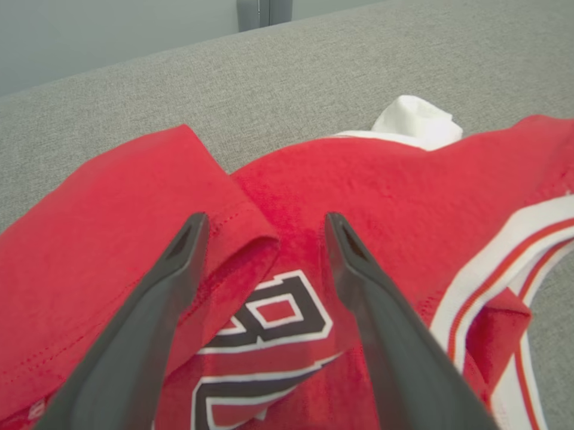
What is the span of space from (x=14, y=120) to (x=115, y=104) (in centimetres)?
8.3

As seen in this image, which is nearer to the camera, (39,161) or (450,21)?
(39,161)

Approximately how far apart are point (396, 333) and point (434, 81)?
0.770 feet

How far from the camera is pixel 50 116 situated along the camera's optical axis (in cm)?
20.6

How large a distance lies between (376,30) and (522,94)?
13.2 centimetres

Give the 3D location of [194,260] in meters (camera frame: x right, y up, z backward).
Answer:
(-0.027, -0.013, -0.082)

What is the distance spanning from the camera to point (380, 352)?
0.07 m

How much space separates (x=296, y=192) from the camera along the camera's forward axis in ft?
0.40

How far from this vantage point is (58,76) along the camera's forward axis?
1.507ft

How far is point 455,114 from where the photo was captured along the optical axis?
0.22 metres

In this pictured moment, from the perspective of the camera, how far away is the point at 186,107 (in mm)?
212

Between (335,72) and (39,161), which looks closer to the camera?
(39,161)

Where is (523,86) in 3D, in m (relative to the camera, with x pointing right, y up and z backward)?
(0.191, 0.104, -0.245)

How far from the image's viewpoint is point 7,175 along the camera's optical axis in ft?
0.58

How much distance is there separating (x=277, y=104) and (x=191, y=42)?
0.43 meters

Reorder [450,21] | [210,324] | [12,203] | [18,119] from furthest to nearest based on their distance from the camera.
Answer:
[450,21]
[18,119]
[12,203]
[210,324]

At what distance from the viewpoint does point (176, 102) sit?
0.703 ft
